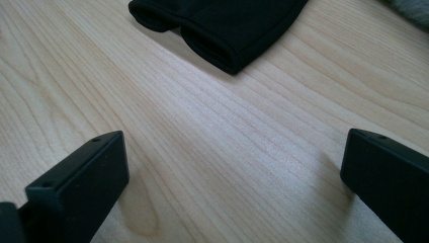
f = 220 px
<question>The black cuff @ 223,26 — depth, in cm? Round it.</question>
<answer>12</answer>
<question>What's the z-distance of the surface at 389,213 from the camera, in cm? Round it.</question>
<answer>6</answer>
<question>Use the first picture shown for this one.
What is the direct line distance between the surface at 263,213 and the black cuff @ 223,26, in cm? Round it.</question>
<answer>10</answer>
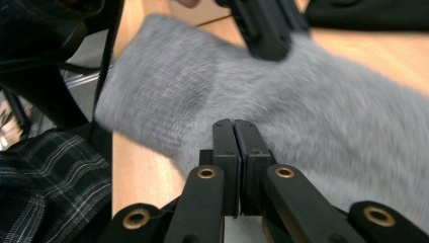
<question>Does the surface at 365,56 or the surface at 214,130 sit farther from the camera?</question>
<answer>surface at 365,56</answer>
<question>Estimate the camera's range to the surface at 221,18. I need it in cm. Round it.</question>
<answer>32</answer>
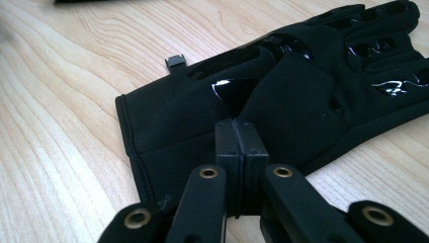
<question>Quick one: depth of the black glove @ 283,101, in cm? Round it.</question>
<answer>10</answer>
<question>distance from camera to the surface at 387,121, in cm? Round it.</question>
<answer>10</answer>
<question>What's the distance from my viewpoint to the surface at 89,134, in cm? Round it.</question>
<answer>13</answer>
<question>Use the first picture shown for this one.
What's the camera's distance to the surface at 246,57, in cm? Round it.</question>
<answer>12</answer>
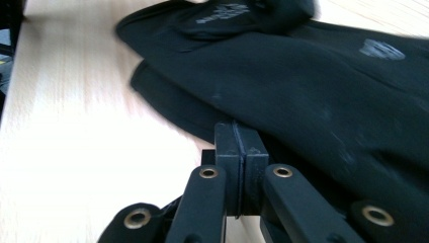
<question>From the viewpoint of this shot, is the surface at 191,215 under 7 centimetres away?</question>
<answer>yes</answer>
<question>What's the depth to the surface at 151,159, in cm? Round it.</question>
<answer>11</answer>
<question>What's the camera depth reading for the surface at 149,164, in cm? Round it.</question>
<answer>12</answer>
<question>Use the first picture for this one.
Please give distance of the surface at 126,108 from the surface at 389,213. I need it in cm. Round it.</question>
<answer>11</answer>
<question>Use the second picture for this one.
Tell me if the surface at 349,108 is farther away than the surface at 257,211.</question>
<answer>yes</answer>
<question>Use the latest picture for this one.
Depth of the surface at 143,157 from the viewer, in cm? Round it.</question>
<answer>12</answer>
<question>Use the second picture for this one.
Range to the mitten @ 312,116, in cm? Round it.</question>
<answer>10</answer>
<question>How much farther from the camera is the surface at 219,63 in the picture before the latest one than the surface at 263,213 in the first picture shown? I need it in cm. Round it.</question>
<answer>4</answer>
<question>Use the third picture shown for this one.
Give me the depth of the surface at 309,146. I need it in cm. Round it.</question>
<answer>10</answer>
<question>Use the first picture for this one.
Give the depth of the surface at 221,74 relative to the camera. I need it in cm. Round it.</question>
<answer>12</answer>
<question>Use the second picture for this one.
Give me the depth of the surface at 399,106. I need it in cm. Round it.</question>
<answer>9</answer>
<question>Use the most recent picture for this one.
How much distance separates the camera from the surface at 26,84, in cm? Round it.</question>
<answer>16</answer>
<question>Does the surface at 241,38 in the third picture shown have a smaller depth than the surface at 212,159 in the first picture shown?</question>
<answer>no</answer>
